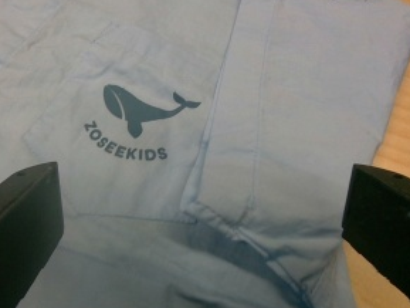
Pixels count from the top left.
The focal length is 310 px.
From this vantage point, how far off is the surface at (x=149, y=193)?
A: 5 inches B: 9 inches C: 3 inches
A: 5 inches
From this vantage point, how far off is the surface at (x=128, y=267)?
A: 2 inches B: 4 inches
B: 4 inches
From this vantage point, how far off is the surface at (x=88, y=102)?
A: 11 inches B: 5 inches
B: 5 inches
From this vantage point, how far off is the surface at (x=96, y=2)?
A: 25 inches B: 12 inches C: 52 inches D: 6 inches
D: 6 inches
From this vantage point, how far off is the surface at (x=317, y=47)?
A: 7 inches B: 13 inches C: 3 inches D: 2 inches
A: 7 inches
From this vantage point, how far off is the surface at (x=379, y=88)?
A: 4 inches B: 6 inches C: 2 inches
B: 6 inches
Please report the distance between the lens and the surface at (x=105, y=65).
A: 1 inch B: 12 inches C: 6 inches D: 3 inches
C: 6 inches
